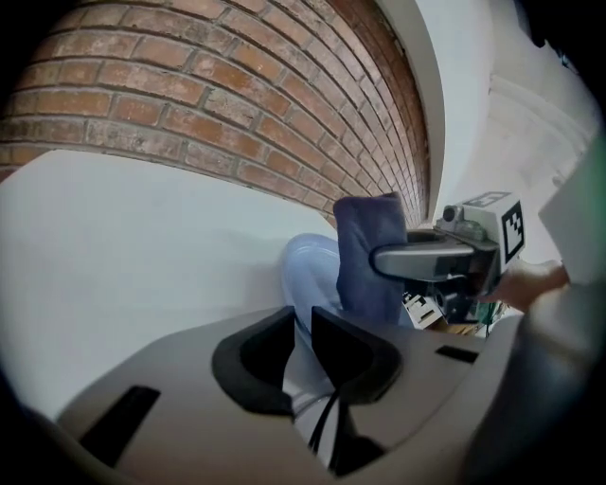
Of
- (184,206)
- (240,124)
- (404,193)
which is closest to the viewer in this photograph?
(184,206)

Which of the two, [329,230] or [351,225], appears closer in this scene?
[351,225]

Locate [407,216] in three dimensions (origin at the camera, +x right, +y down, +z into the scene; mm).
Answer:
(1121, -249, 1332)

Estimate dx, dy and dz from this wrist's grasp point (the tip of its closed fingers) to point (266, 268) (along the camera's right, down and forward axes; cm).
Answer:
(-5.8, -1.4, 7.7)

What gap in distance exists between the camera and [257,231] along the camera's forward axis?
0.783 ft

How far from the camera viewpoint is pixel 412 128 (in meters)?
0.48

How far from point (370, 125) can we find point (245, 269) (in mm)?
578

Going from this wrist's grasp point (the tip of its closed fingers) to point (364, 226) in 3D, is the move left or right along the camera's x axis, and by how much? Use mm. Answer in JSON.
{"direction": "right", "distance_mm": 49}

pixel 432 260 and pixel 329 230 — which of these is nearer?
pixel 432 260

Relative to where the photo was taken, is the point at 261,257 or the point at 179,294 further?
the point at 261,257

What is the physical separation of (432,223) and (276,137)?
2912 mm

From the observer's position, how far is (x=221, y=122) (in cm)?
22.4

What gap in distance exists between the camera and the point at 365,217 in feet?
0.42

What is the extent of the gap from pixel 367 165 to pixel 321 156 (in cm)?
24.9

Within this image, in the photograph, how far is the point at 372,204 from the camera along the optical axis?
5.06 inches

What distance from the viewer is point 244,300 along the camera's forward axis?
133 mm

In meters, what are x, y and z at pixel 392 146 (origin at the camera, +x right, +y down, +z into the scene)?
(0.399, -0.420, 0.514)

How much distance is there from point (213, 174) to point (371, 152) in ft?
1.83

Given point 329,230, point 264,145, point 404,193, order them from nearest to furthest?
point 264,145 < point 329,230 < point 404,193

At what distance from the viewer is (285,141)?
12.73 inches

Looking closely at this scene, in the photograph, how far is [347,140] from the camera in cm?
40.2

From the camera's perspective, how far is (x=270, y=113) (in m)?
0.26

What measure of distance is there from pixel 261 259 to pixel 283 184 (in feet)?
0.94

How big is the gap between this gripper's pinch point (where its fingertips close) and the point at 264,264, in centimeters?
10.3

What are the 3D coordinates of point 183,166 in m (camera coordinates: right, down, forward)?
(-0.264, -0.161, 0.238)

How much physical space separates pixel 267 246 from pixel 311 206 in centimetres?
34.7
